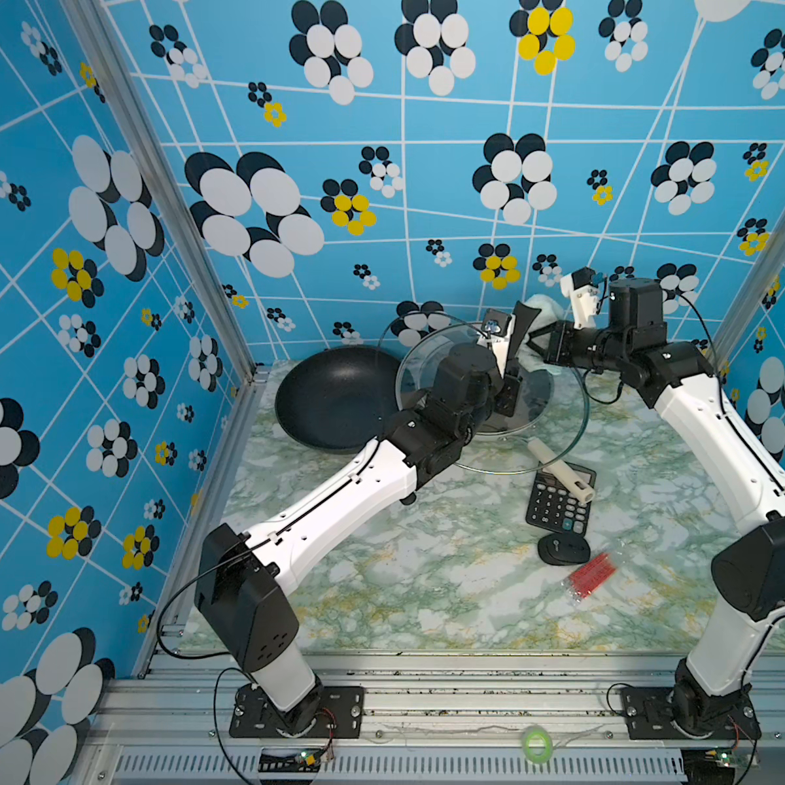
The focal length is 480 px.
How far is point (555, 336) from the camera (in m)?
0.699
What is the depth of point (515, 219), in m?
0.971
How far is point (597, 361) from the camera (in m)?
0.681
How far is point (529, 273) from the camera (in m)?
1.062
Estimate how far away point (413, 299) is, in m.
1.116
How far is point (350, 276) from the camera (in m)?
1.067
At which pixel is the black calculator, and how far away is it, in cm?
(555, 494), 97.5 cm
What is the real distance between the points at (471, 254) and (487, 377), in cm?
56.9
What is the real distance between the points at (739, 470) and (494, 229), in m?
0.688
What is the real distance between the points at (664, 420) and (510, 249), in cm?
58.2
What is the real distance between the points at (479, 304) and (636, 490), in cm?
54.2
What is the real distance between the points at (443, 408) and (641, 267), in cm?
72.6
